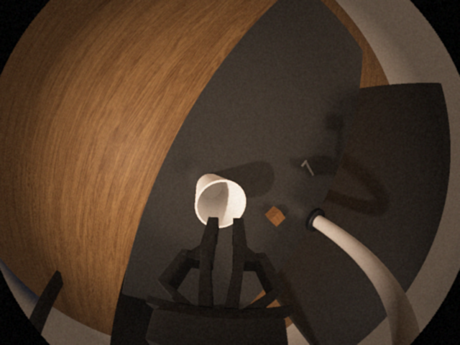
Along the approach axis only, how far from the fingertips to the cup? 175 mm
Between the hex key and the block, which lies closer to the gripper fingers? the block
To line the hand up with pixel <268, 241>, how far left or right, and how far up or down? right 119 mm / down 283 mm
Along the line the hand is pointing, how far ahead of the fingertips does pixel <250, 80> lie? 289 mm
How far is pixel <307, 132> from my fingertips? 393 mm
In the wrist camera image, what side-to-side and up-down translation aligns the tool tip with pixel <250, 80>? right 45 mm / up 169 mm
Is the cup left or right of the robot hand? left
